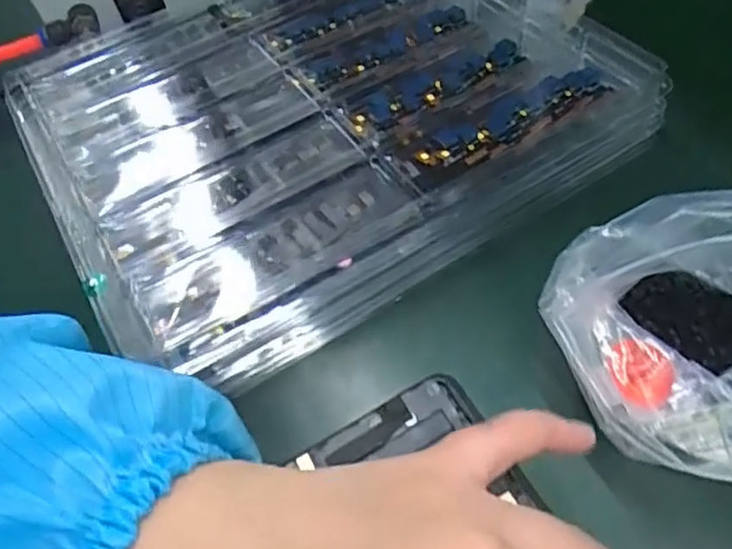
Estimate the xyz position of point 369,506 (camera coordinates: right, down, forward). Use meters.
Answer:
(0.001, 0.059, 0.174)

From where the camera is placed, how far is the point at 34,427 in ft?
0.59

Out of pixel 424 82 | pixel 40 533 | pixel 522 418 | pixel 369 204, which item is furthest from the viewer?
pixel 424 82

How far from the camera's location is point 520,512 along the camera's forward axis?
183mm

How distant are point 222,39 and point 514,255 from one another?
0.20m

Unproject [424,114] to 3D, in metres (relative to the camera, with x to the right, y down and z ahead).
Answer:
(0.029, -0.080, 0.321)

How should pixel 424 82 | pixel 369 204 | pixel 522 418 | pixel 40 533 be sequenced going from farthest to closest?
pixel 424 82, pixel 369 204, pixel 522 418, pixel 40 533

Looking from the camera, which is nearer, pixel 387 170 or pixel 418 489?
pixel 418 489

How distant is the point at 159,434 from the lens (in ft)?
0.64

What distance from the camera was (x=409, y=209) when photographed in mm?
286

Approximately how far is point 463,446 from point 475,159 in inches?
5.94

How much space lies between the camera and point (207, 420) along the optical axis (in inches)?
8.30

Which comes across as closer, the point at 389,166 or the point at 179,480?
the point at 179,480

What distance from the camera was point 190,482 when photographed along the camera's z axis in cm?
18.5

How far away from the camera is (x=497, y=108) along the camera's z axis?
0.32 meters

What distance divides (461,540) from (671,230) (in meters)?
0.13

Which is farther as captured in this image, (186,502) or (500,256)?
(500,256)

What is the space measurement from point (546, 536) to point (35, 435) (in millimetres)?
140

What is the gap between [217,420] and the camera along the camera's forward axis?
21.2 cm

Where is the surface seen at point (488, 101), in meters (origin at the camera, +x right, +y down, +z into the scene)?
(0.060, -0.086, 0.321)

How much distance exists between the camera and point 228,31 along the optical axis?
365 mm

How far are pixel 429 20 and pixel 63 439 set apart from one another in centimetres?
29.6

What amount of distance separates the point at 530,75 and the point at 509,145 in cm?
5.0
